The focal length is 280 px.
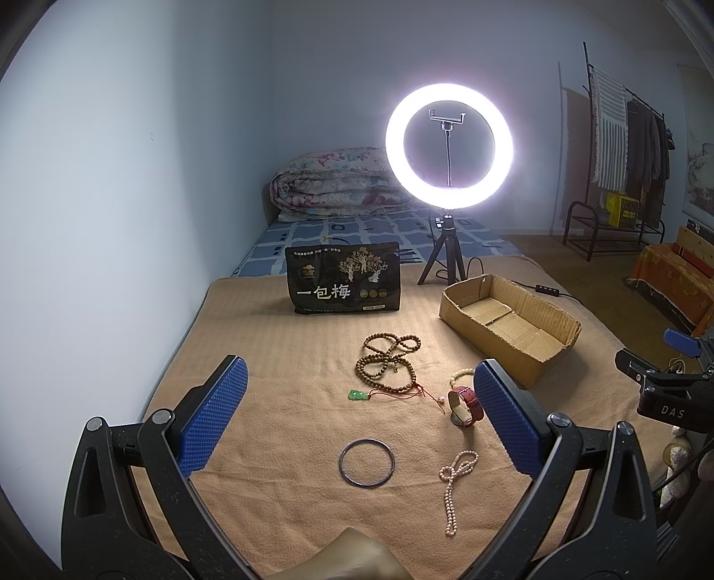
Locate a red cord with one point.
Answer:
(418,387)

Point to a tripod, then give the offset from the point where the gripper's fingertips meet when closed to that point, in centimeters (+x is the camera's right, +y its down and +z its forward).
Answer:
[449,242], offset (19.8, -12.1, 43.9)

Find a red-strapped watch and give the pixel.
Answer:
[465,403]

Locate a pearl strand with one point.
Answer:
(450, 477)

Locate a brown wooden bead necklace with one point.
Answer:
(388,362)

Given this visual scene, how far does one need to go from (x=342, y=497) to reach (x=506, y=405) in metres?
0.282

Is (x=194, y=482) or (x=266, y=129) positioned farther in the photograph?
(x=266, y=129)

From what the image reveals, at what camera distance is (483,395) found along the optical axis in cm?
9.4

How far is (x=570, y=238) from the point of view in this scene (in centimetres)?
180.8

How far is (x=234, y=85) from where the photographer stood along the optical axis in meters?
0.775

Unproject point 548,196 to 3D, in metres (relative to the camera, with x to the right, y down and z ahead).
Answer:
(1.565, -0.706, 1.792)

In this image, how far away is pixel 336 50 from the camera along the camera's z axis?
1.254 m

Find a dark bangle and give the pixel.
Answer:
[366,462]

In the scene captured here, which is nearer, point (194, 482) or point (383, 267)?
point (194, 482)

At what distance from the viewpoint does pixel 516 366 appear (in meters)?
0.370

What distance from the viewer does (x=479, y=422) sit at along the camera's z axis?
0.326m

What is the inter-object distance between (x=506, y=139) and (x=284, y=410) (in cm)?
62.9

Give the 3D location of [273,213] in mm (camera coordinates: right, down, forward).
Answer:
(-454, -366, 1405)

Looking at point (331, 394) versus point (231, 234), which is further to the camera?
point (231, 234)

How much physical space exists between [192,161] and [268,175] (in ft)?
2.582

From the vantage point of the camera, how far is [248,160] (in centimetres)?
101.1

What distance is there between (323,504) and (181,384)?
1.062ft

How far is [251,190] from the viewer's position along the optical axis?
41.34 inches
